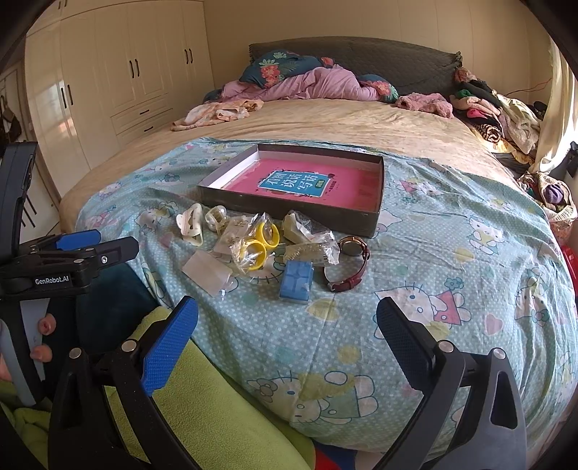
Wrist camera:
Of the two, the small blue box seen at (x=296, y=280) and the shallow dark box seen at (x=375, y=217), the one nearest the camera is the small blue box.
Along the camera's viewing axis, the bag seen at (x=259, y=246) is 26.6 cm out.
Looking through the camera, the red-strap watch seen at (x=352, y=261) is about 27.3 cm away.
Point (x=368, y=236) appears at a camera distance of 29.5 cm.
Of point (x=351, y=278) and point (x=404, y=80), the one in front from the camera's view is point (x=351, y=278).
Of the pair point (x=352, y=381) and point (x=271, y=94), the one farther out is point (x=271, y=94).
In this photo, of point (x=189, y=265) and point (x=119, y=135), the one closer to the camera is point (x=189, y=265).
